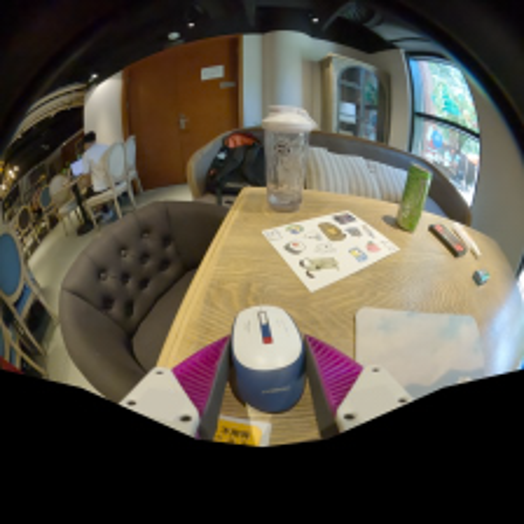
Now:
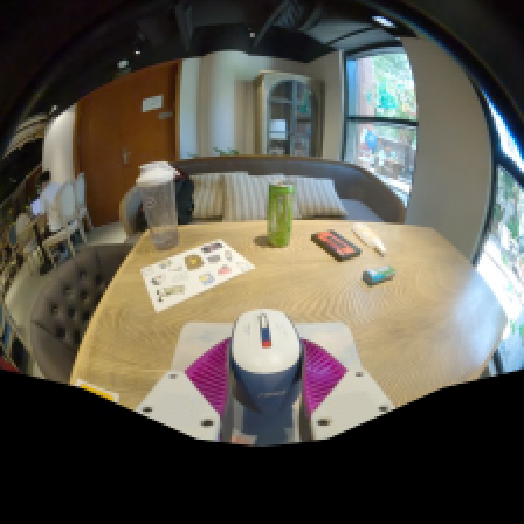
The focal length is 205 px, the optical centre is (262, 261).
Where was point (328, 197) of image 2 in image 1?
hidden
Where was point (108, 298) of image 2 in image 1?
[216, 265]
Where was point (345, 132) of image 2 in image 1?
[412, 126]
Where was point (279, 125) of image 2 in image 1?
[349, 108]
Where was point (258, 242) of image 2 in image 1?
[387, 221]
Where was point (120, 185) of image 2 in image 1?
[176, 150]
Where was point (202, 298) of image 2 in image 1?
[362, 277]
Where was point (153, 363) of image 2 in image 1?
hidden
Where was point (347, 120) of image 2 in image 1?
[414, 115]
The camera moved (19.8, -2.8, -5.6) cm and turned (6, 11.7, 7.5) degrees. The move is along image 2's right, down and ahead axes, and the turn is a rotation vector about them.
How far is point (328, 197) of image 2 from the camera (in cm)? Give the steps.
Match in image 1: hidden, so can't triangulate
Depth: about 124.1 cm
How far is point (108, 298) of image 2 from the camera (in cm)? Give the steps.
Match in image 1: (216, 265)
Lens distortion: too large to triangulate
Depth: about 33.0 cm
